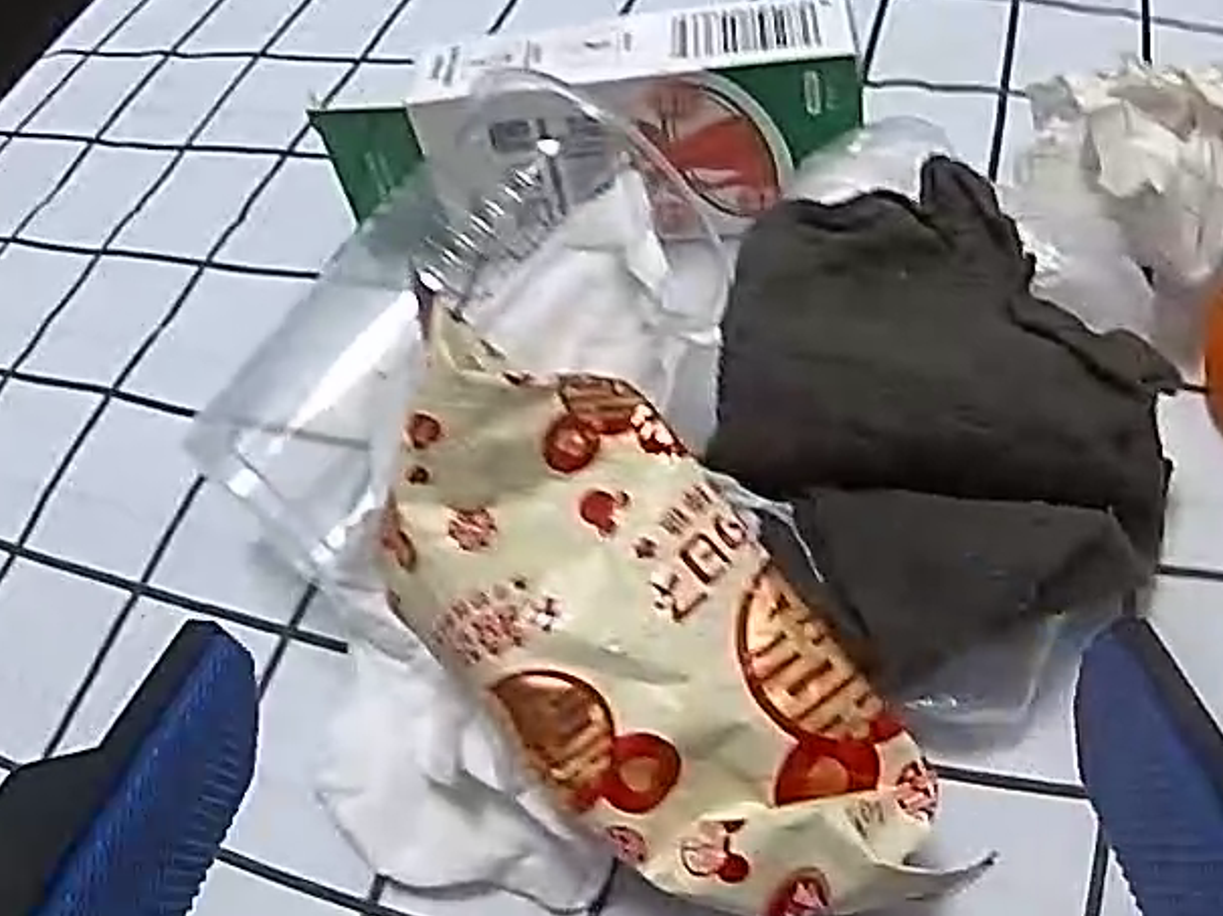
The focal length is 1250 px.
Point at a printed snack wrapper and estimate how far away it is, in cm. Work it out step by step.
Location: (662, 646)
Edge pixels: (421, 361), (854, 913)
Size in the image = √((854 − 421)² + (913 − 361)²) = 702 px
Actual size ≈ 9.5 cm
Distance = focal length × actual size ÷ size in the image = 1250 × 9.5 ÷ 702 = 16.9 cm
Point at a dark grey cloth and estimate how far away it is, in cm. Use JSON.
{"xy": [924, 383], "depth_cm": 20.0}
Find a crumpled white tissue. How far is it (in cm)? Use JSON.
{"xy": [1157, 170], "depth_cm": 22.6}
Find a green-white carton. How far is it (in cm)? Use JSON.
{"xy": [641, 110], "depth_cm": 27.0}
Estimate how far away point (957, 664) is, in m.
0.199
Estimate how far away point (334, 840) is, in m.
0.202
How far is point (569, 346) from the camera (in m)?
0.205
